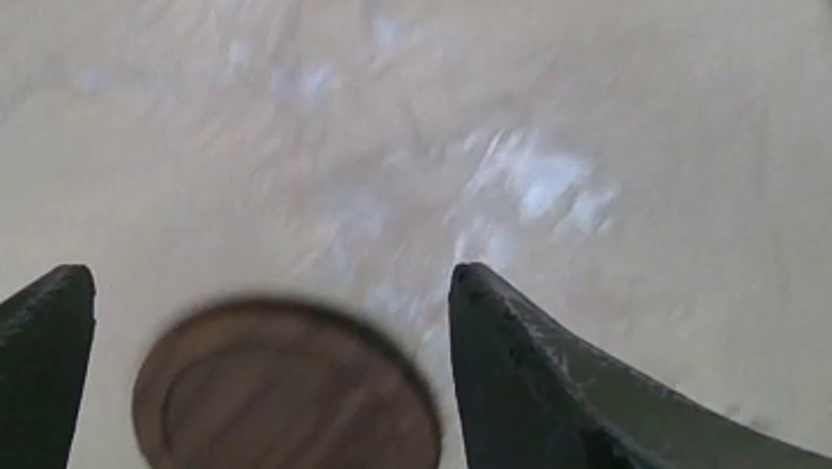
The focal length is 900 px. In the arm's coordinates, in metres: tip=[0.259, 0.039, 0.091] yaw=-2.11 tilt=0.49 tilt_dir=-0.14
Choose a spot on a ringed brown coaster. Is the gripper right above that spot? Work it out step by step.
Ringed brown coaster: at (286, 419)
Going straight down, the gripper lands at: (345, 121)
Error right in the picture ≈ -0.015 m
Error up in the picture ≈ -0.092 m
Picture right, in the arm's axes = (cos(yaw), sin(yaw)) = (cos(-2.11), sin(-2.11)) = (-0.513, -0.858)
Picture up, in the arm's axes = (-sin(yaw), cos(yaw)) = (0.858, -0.513)
Move = error right × picture right + error up × picture up = -0.015 × (-0.513, -0.858) + (-0.092) × (0.858, -0.513) = (-0.071, 0.060) m
Goal = tip + move = (0.259, 0.039) + (-0.071, 0.060) = (0.188, 0.099) m
Distance to move = √((-0.071)² + 0.060²) = 0.093 m
Lined up (within 0.02 m)? 0.093 ≥ 0.02, so no
